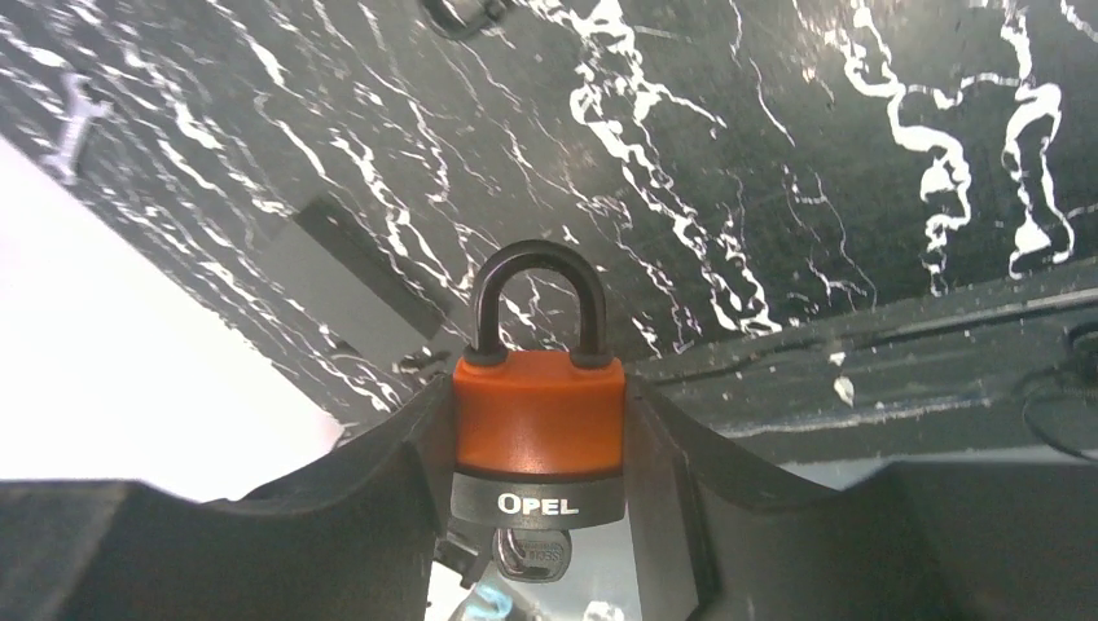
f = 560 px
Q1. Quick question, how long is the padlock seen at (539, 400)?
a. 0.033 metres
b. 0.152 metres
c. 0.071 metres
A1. c.

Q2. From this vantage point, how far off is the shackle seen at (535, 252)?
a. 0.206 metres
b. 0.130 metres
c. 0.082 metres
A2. b.

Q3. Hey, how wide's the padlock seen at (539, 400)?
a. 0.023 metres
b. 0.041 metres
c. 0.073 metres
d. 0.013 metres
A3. b.

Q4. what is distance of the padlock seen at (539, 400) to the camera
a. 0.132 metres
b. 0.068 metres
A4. a.

